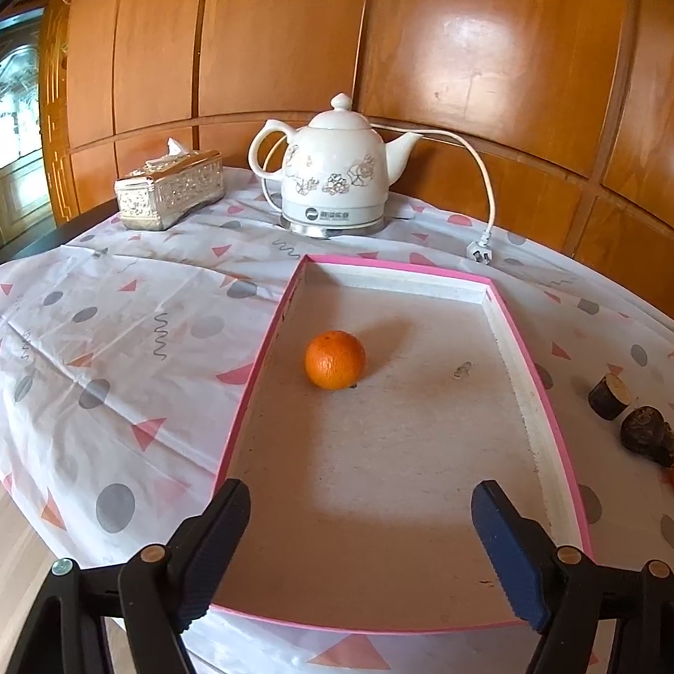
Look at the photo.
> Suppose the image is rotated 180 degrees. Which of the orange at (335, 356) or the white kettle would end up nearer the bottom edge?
the white kettle
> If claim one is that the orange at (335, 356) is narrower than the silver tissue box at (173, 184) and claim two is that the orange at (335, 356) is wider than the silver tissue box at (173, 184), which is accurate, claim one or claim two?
claim one
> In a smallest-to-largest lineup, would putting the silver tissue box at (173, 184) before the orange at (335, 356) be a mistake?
yes
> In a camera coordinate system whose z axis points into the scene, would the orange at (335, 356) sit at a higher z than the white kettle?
no
